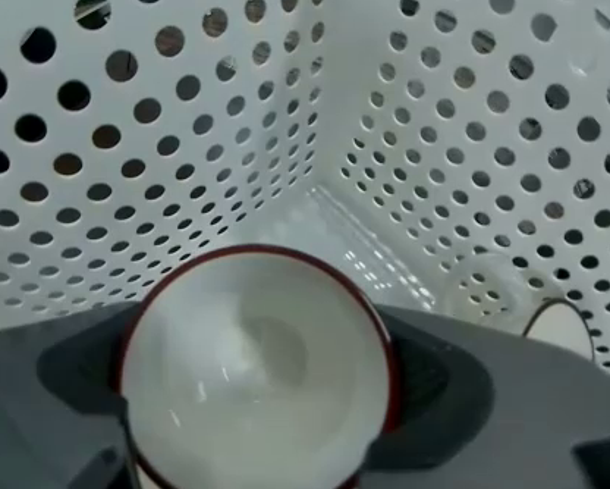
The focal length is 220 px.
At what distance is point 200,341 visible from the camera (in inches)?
3.39

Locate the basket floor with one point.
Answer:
(257, 226)

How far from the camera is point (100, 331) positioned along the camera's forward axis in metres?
0.057

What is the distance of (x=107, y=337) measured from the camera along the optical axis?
5.9 cm

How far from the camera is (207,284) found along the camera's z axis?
84 mm
